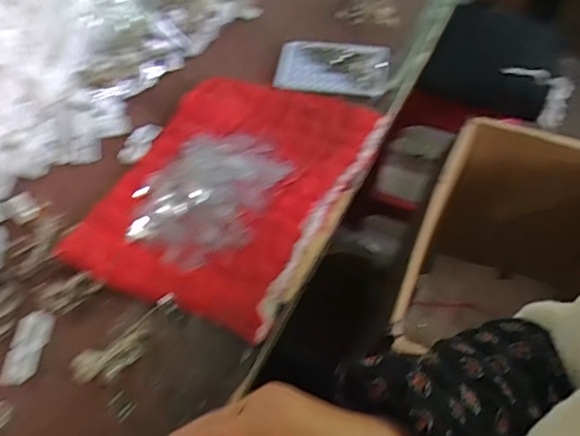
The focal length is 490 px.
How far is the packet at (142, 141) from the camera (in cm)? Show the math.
Edge pixels: (151, 123), (124, 164)
Physical size ≈ 5.6 cm
Size in the image = √((151 − 124)² + (164 − 123)²) = 49 px
Distance = focal length × physical size ÷ size in the image = 490 × 5.6 ÷ 49 = 56.0 cm
